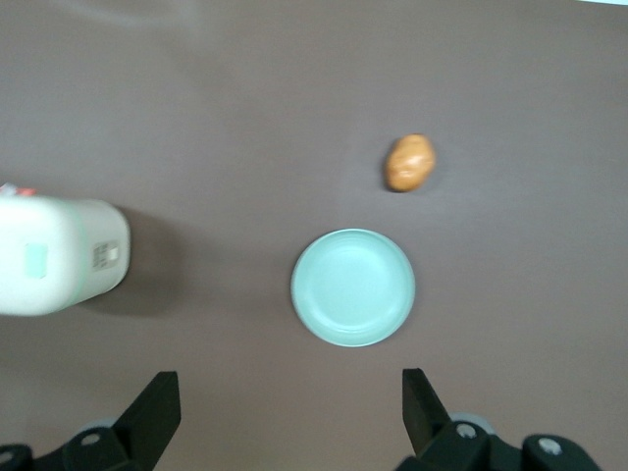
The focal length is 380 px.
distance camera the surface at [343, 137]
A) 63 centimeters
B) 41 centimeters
A

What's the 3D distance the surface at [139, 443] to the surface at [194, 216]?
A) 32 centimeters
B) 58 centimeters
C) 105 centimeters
B

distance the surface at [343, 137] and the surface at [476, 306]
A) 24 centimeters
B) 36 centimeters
B

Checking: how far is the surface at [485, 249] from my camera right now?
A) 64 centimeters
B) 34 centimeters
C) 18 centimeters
A

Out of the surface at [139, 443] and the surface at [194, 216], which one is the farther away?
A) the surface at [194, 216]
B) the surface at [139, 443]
A

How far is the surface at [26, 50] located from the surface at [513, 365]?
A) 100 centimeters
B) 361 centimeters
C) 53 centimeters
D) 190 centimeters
A

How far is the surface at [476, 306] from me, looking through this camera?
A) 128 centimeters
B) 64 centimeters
B

